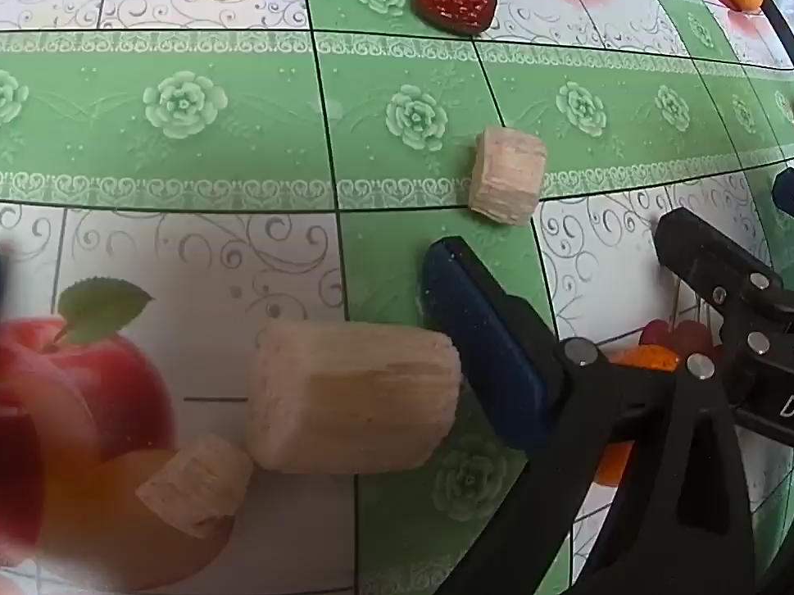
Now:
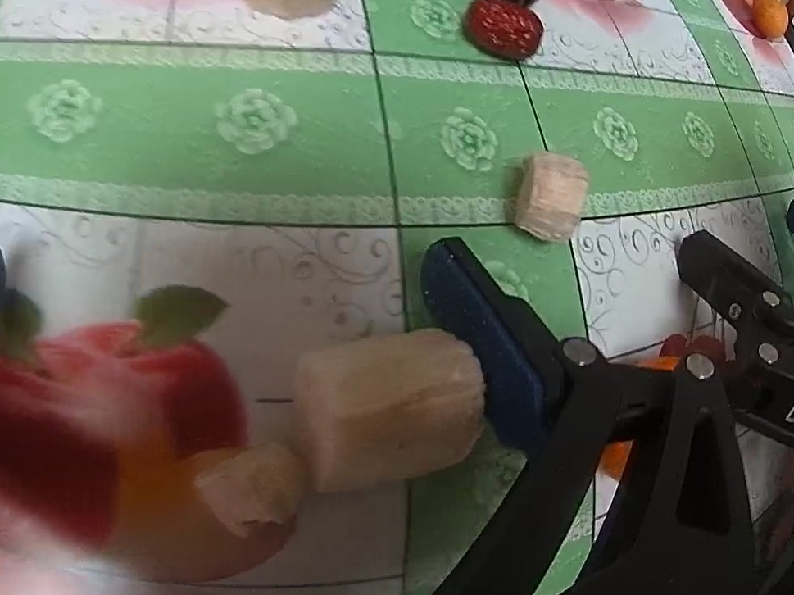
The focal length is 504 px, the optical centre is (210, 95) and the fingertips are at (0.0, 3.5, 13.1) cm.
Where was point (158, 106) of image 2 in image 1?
[86, 93]
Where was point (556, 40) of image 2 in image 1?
[514, 13]
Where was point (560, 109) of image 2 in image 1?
[519, 84]
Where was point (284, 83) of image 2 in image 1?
[217, 65]
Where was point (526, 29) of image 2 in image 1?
[477, 1]
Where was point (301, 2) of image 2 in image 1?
out of view
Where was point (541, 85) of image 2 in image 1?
[497, 60]
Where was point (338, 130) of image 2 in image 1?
[273, 111]
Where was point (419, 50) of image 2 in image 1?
[362, 26]
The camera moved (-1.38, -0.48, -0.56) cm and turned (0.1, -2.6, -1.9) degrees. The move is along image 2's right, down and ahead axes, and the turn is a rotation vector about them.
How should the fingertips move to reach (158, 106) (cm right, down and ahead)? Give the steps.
Match in image 1: (86, 93)
Lens distortion: small
With the camera's turn undone = (86, 93) rotated by (-0.1, 2.6, 1.9) degrees = (110, 90)
Shift in x = 110 - 158 = -48 px
Pixels from centre = 110 - 210 = -100 px
Depth = (focal length · move right - pixels from centre · move ahead) / shift = (504 · (-1.38) - (-100) · (-0.56)) / (-48) = (-695.52 - 56) / (-48) = -751.52 / (-48) = 15.7 cm
Right of the camera = (x - centre x) · depth / focal length = (158 - 210) · 15.7 / 504 = -1.6 cm
Down from the camera = (y - centre y) · depth / focal length = (106 - 95) · 15.7 / 504 = 0.3 cm
From the fingertips = (right, down, depth) - fingertips = (-1.6, 0.3, 15.7) - (0.0, 3.5, 13.1) = (-1.6, -3.2, 2.6) cm
If I closed now, would that point be between the fingertips? no
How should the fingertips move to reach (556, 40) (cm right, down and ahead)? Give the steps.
Match in image 1: (514, 13)
Lens distortion: large, but it mostly cancels out here
With the camera's turn undone = (514, 13) rotated by (-0.1, 2.6, 1.9) degrees = (549, 22)
Shift in y = 22 - 40 = -18 px
Pixels from centre = 22 - 95 = -73 px
Depth = (focal length · move down - pixels from centre · move ahead) / shift = (504 · (-0.48) - (-73) · (-0.56)) / (-18) = (-241.92 - 40.88) / (-18) = -282.8 / (-18) = 15.7 cm
Right of the camera ≈ 13.1 cm
Down from the camera ≈ -2.1 cm
From the fingertips = (right, down, depth) - fingertips = (13.1, -2.1, 15.7) - (0.0, 3.5, 13.1) = (13.1, -5.6, 2.6) cm
If I closed now, would that point be between the fingertips? no
